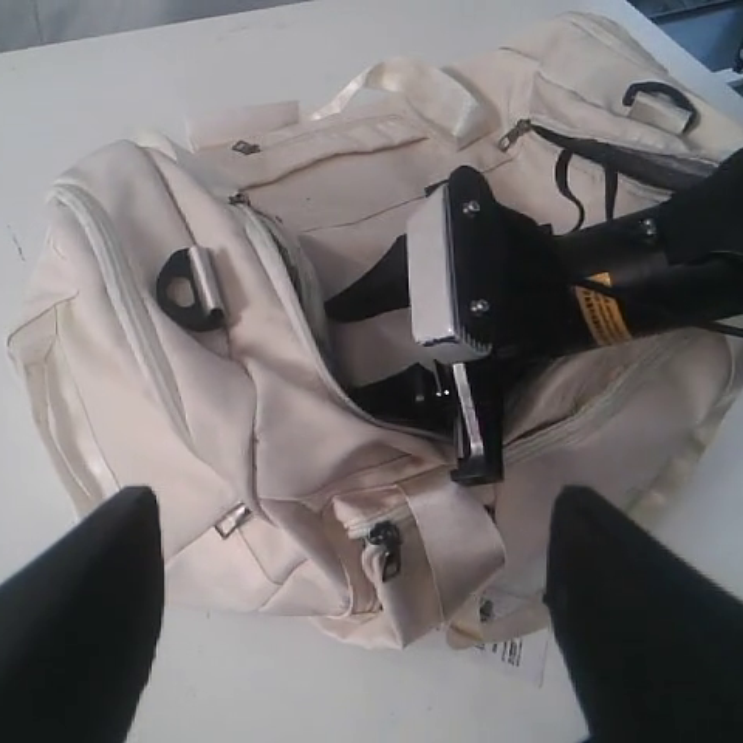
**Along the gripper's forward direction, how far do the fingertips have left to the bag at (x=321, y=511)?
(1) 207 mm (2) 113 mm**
1

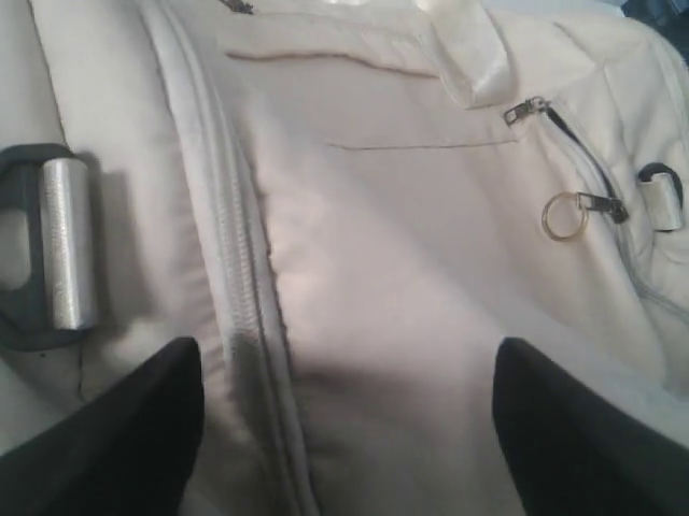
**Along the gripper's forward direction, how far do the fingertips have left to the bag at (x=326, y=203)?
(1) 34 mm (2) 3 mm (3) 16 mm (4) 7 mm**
1

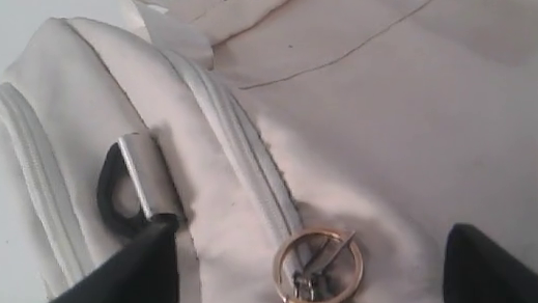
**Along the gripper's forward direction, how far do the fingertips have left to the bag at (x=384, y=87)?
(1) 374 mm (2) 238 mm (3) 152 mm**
2

